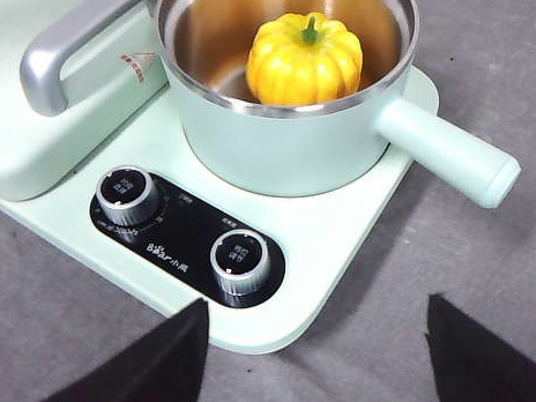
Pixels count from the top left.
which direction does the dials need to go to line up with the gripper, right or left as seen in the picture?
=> right
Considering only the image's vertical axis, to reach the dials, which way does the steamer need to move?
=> down
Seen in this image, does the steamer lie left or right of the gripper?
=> left
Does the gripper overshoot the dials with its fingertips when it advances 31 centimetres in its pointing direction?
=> yes
